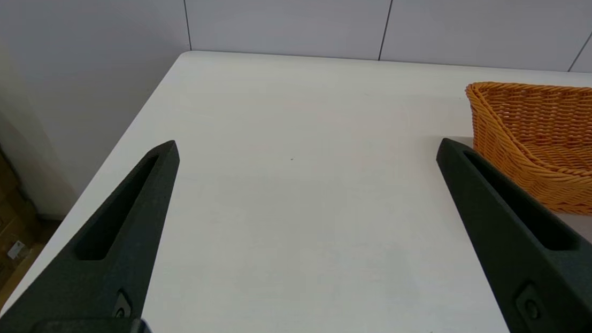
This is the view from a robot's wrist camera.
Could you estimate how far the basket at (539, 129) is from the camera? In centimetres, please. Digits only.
47.5

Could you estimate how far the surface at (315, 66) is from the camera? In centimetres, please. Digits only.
65.3

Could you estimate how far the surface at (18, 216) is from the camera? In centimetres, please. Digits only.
102.6

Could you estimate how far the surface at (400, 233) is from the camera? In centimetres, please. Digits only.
36.8

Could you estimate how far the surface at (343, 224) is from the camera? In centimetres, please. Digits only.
37.1

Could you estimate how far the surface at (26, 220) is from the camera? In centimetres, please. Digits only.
106.3

